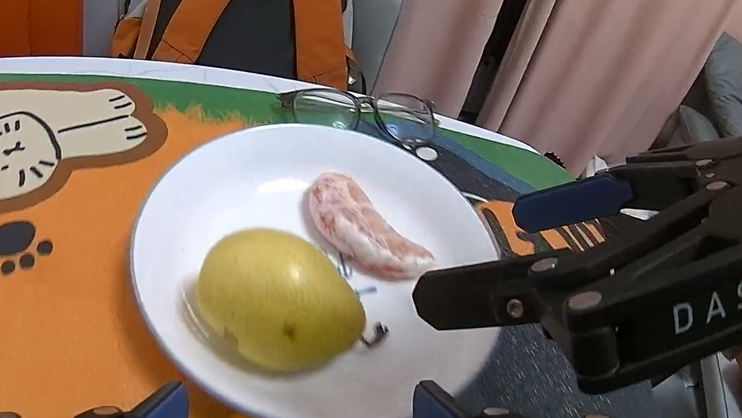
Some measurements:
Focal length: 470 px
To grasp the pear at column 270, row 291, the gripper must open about 5.9 cm.
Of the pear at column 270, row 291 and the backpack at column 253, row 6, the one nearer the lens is the pear.
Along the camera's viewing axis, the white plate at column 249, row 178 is 29.0 cm out.
